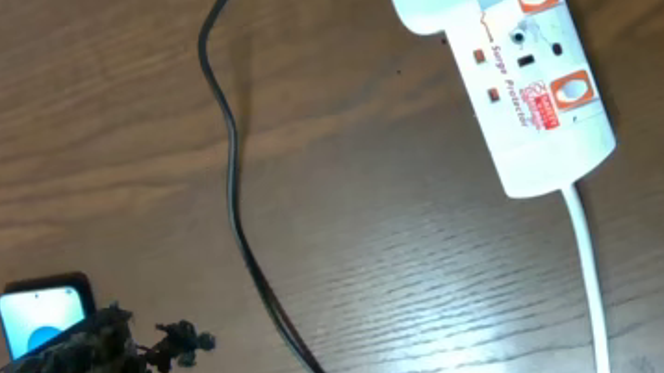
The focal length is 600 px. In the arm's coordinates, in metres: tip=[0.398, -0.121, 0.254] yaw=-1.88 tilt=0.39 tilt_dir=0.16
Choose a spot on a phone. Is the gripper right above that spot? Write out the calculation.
Phone: pixel (43, 305)
Where the gripper would land: (497, 150)
Offset right in the picture ≈ -0.318 m
Offset up in the picture ≈ -0.125 m
Picture right, in the arm's axes = (cos(yaw), sin(yaw)) = (cos(-1.88), sin(-1.88)) = (-0.304, -0.953)
Picture up, in the arm's axes = (-sin(yaw), cos(yaw)) = (0.953, -0.304)
Move = offset right × picture right + offset up × picture up = -0.318 × (-0.304, -0.953) + (-0.125) × (0.953, -0.304) = (-0.022, 0.341) m
New position = tip + move = (0.398, -0.121) + (-0.022, 0.341) = (0.376, 0.220) m
Distance to move = √((-0.022)² + 0.341²) = 0.342 m
Lined up (within 0.02 m)? 0.342 ≥ 0.02, so no
